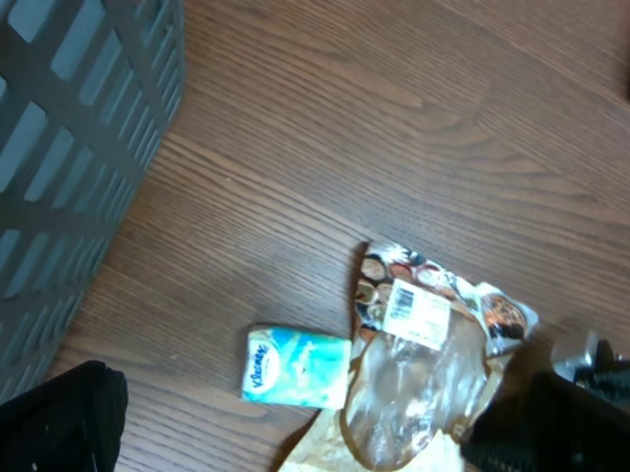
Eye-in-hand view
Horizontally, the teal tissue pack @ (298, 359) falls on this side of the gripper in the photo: left
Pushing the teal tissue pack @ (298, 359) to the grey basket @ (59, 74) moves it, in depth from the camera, closer
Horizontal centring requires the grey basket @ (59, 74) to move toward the right.
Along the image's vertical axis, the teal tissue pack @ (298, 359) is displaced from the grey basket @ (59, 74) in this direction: down.
